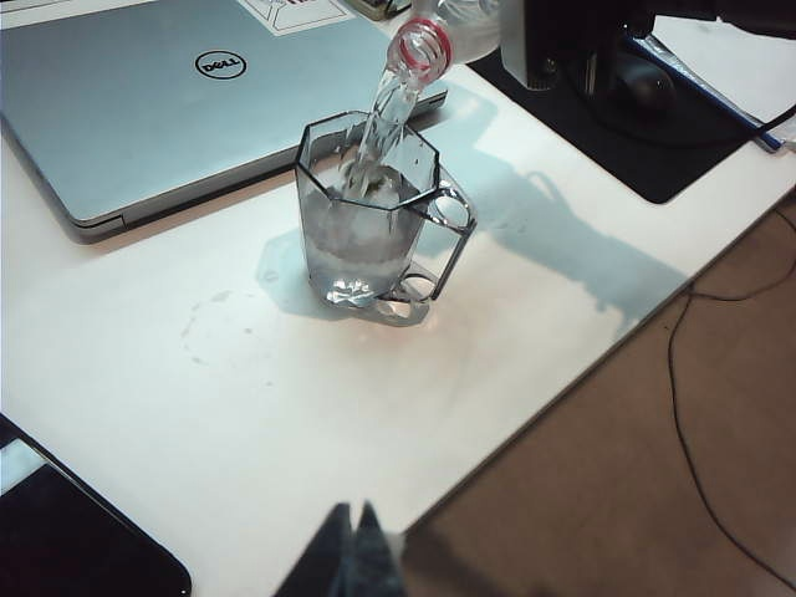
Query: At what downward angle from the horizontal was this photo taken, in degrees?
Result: 52
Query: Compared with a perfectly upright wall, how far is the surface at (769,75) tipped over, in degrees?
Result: 90
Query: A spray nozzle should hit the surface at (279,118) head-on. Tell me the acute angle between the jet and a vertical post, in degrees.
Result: 0
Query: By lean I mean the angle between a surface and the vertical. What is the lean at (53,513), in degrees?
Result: 89
